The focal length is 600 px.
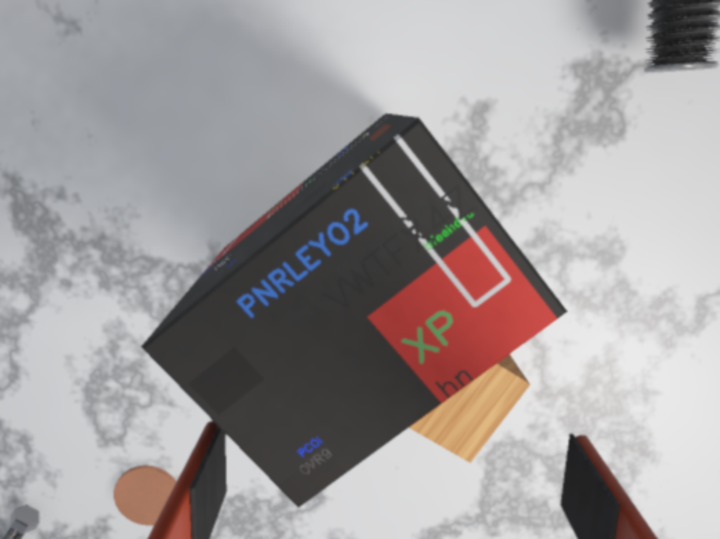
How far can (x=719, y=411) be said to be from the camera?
0.758 ft

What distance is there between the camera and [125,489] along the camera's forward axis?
0.231 m

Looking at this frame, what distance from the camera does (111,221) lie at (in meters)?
0.205

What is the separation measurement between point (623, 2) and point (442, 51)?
0.059 meters

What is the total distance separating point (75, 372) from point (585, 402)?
191mm

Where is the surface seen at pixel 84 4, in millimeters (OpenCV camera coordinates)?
(-87, -84, 187)

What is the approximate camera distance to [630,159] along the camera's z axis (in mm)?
205

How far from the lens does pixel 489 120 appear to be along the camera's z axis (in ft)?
0.656

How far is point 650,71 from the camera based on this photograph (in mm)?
173

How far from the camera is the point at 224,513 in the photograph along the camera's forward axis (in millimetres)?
237

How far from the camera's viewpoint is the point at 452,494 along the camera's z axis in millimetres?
238

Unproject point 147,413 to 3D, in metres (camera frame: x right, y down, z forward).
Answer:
(-0.080, 0.054, 0.225)

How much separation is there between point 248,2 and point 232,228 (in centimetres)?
7.4

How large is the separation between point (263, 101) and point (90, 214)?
7.2 cm
